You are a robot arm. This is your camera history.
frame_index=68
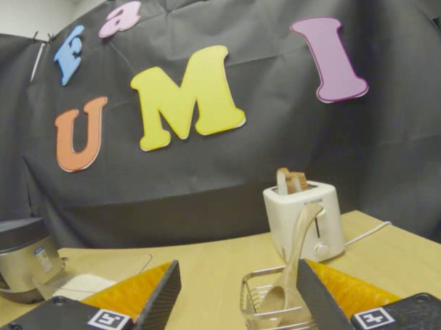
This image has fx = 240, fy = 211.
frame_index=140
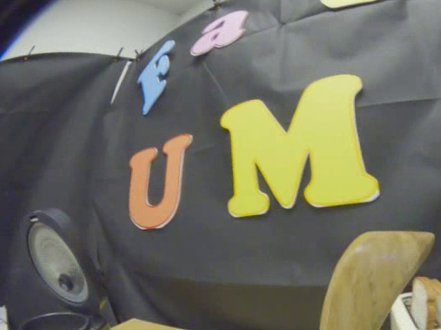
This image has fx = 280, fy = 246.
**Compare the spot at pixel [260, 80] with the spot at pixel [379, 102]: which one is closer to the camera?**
spot at pixel [379, 102]

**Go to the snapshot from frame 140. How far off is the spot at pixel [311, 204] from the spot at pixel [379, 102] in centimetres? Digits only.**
27.0

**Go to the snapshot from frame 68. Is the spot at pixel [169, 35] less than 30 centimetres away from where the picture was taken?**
no

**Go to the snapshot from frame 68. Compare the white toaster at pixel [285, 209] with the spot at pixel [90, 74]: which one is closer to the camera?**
white toaster at pixel [285, 209]

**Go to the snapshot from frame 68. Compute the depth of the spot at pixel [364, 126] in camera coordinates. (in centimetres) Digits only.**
56.1

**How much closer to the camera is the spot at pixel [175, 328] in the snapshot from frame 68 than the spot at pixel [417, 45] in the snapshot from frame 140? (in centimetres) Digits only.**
18.6

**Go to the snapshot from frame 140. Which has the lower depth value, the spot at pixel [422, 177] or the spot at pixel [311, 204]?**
spot at pixel [422, 177]

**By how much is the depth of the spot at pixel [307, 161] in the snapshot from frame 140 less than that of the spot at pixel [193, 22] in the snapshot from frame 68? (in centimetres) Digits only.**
19.3

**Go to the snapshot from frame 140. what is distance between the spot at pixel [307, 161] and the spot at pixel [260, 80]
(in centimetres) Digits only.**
30.5

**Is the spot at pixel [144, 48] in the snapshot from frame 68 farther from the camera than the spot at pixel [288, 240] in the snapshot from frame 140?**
yes

